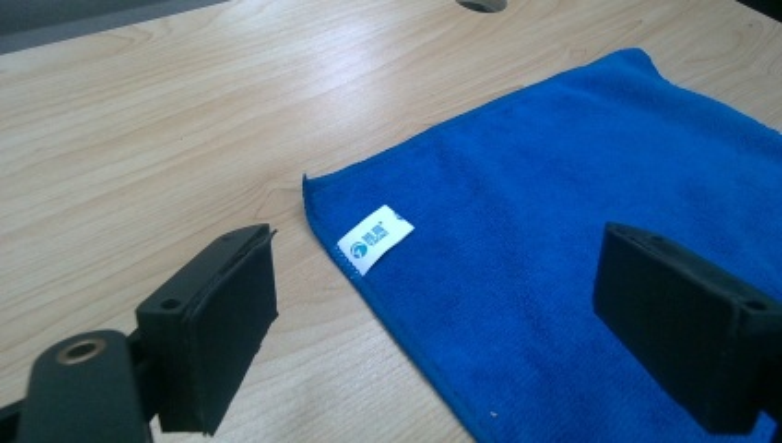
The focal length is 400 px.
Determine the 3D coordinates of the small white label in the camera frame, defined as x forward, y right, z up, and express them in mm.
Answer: (198, -4, -3)
